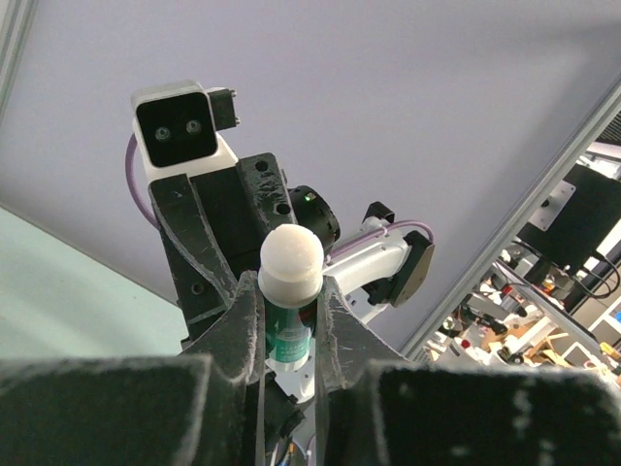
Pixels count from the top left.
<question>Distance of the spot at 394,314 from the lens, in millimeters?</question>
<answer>934 mm</answer>
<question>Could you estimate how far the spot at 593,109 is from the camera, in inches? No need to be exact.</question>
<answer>30 in</answer>
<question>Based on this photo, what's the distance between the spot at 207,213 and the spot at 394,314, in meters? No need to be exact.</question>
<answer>0.77 m</answer>
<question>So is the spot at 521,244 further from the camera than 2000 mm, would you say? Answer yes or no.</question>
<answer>no</answer>
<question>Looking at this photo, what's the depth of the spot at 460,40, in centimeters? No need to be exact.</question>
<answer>75 cm</answer>
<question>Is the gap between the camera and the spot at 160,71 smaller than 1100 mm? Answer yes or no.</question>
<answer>yes</answer>
